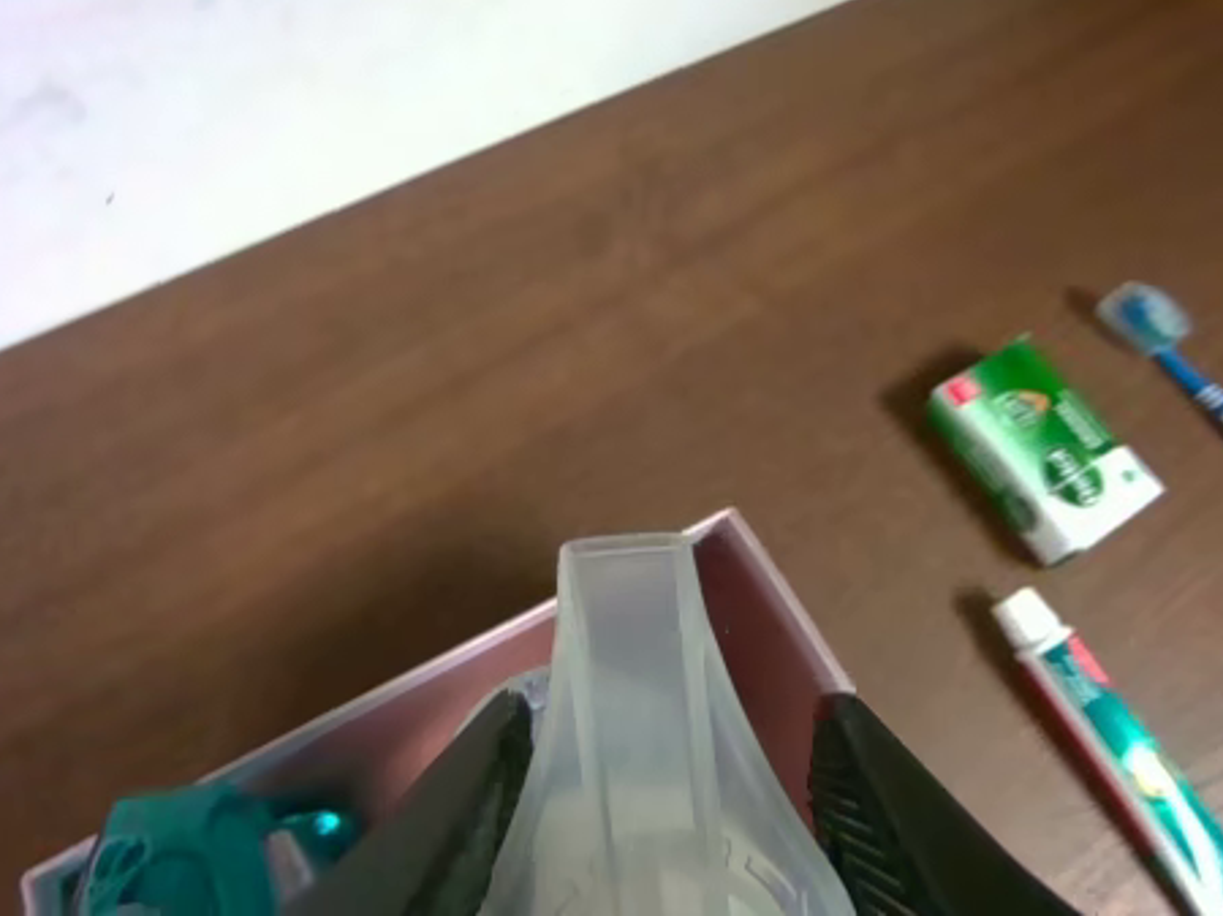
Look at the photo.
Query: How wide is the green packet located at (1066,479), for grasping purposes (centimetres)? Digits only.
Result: 5.7
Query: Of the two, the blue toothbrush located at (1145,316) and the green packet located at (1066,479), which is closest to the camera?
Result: green packet
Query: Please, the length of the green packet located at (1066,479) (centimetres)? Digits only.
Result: 8.6
